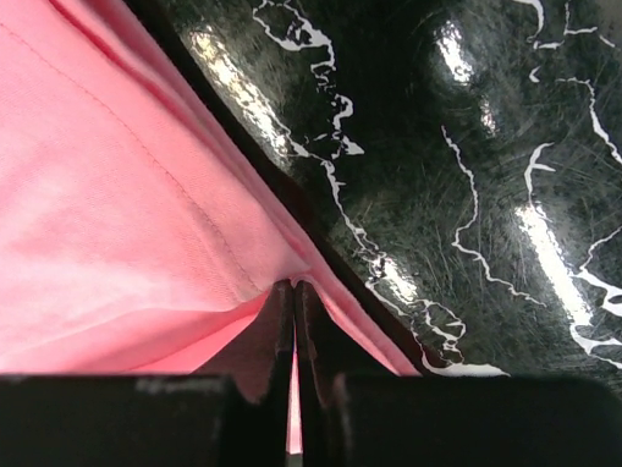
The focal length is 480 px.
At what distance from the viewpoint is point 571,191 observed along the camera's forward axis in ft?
0.42

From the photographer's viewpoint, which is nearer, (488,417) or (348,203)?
(488,417)

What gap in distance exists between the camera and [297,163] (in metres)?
0.13

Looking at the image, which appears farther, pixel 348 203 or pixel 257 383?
pixel 348 203

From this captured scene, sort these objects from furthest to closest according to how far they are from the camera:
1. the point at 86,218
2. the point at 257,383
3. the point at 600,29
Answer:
the point at 86,218 > the point at 600,29 > the point at 257,383

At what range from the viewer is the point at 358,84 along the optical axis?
0.11 meters

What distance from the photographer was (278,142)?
12.6 cm

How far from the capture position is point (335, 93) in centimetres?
11.5

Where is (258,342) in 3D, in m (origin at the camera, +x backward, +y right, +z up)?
(-0.094, -0.010, -0.021)

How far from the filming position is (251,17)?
0.10 metres

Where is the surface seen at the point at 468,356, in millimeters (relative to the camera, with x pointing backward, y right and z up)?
(-188, 61, -48)

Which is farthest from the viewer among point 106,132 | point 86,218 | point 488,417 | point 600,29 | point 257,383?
point 86,218

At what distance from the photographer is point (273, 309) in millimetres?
115

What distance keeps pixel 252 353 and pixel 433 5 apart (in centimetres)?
7.9

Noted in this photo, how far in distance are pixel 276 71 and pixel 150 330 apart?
0.12 meters

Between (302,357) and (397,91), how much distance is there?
0.07 meters

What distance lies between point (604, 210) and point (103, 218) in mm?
147

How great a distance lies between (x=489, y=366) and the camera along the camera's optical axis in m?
0.19

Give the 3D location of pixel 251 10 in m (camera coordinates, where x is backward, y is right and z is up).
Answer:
(-0.103, -0.013, 0.049)

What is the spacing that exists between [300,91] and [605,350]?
0.15 m

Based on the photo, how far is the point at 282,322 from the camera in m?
0.11

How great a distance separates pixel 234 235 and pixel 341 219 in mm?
33

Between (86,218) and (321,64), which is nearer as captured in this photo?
(321,64)
